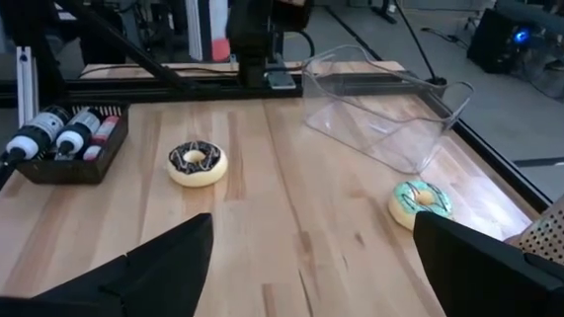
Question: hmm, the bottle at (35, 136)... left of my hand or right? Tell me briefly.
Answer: Going by the photo, left.

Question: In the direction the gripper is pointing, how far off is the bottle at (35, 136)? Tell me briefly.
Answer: Approx. 29.4 cm.

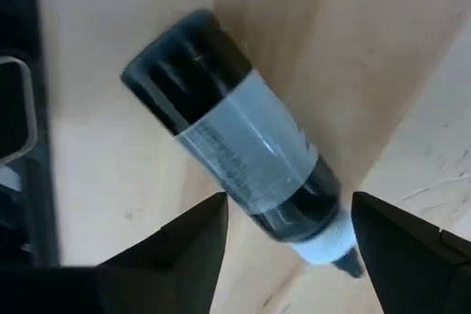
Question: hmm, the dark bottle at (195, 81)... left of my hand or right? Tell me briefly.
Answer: Going by the photo, left.

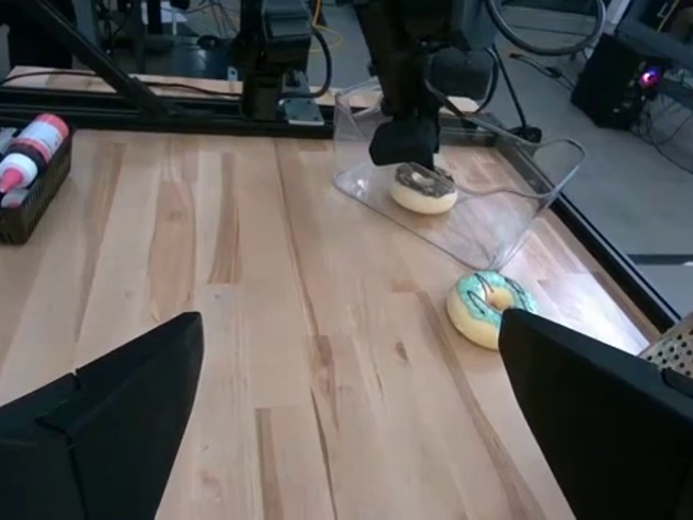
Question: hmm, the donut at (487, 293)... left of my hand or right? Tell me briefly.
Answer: Going by the photo, right.

